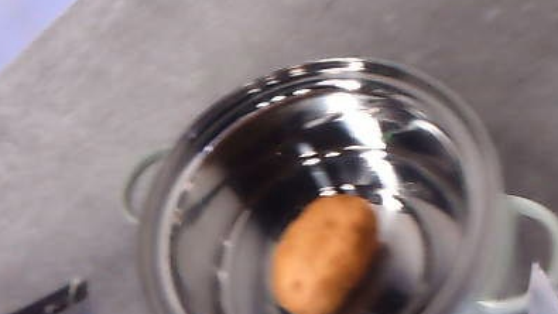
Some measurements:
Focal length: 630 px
Input: Any idea how far the potato at pixel (x=325, y=253) is from the steamer at pixel (x=156, y=248)? Report lengths in cm. No need to be exact.
Output: Somewhere around 11 cm.
Input: Does the potato fit in 5 cm of space side to side? Yes or no?
Output: no
Input: Before I go further, how long is the potato? Report lengths in cm. No need to be exact.
Output: Best guess, 9 cm.
Input: the depth at the steamer? Report lengths in cm. No need to be exact.
Output: It's roughly 42 cm from the lens.
Input: Give me the range from the camera to the potato. Report lengths in cm. No need to be exact.
Output: About 42 cm.
